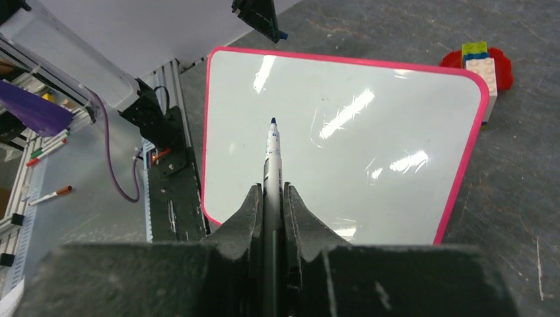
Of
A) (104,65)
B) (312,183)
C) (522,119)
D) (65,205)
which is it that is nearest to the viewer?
(312,183)

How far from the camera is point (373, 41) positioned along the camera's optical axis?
57.8 cm

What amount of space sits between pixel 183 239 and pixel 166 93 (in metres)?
0.41

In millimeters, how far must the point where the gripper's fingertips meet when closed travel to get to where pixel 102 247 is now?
118

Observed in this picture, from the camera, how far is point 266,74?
35.5cm

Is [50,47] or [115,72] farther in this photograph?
[115,72]

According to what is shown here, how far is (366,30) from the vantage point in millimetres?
601

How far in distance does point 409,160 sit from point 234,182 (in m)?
0.24

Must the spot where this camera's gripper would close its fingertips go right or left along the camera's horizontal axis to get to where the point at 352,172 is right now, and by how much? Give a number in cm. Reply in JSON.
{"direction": "right", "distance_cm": 8.2}

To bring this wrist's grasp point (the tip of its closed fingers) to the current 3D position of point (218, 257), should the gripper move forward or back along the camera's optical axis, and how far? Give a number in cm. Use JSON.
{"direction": "back", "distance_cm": 11.7}

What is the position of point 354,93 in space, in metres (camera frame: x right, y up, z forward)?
(0.080, 0.069, 0.298)

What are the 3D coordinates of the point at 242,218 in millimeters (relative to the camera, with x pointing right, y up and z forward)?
(-12, -20, 95)

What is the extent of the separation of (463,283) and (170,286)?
0.102 ft

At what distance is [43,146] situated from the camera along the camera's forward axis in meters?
0.86

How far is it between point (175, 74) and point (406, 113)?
68.8cm

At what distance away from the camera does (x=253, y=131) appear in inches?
15.00

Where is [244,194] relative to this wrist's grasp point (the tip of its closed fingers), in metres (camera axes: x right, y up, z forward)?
(-0.047, -0.033, 0.261)

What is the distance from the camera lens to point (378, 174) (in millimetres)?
297

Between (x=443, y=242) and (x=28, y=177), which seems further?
(x=28, y=177)

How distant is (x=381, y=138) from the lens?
11.42 inches

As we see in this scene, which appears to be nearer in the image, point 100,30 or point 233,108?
point 233,108

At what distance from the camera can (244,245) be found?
7.2 centimetres

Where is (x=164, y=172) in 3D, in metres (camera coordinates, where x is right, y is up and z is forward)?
(-0.245, -0.028, 0.611)

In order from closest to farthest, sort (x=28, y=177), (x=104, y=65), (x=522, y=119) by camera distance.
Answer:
1. (x=522, y=119)
2. (x=104, y=65)
3. (x=28, y=177)

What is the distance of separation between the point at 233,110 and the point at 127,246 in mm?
379

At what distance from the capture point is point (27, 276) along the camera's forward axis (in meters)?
0.62

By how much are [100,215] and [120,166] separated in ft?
0.40
